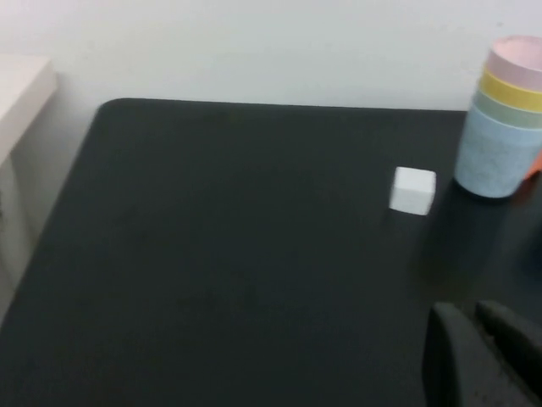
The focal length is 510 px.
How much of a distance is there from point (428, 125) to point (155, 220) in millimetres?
353

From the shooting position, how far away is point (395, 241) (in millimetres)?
453

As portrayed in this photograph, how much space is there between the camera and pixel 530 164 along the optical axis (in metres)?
0.485

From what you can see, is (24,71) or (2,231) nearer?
(24,71)

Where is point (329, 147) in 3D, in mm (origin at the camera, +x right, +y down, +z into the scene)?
(63, -67, 569)

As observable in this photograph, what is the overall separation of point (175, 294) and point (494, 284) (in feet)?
0.835

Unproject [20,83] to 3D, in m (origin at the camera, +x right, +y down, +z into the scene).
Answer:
(-0.244, -0.121, 0.503)

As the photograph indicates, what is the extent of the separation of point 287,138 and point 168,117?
5.57 inches

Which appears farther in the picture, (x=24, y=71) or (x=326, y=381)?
(x=24, y=71)

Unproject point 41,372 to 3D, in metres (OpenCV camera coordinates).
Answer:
(-0.147, 0.104, 0.331)

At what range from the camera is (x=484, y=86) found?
0.451 metres

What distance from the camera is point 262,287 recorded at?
400 millimetres

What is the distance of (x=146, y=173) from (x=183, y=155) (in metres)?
0.048

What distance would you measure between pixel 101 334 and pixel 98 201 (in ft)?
0.496

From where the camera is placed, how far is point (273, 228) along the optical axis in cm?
45.5

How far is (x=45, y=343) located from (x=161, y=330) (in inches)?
2.98

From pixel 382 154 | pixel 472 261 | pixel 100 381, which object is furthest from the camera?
pixel 382 154

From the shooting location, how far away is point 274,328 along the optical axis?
36.9 cm

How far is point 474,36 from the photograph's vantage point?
1.966 ft

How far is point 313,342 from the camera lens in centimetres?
36.2

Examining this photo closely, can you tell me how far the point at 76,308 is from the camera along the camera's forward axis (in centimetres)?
37.2

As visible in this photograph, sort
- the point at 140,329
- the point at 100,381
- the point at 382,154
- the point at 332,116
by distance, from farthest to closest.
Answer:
1. the point at 332,116
2. the point at 382,154
3. the point at 140,329
4. the point at 100,381

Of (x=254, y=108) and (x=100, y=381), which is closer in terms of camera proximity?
(x=100, y=381)
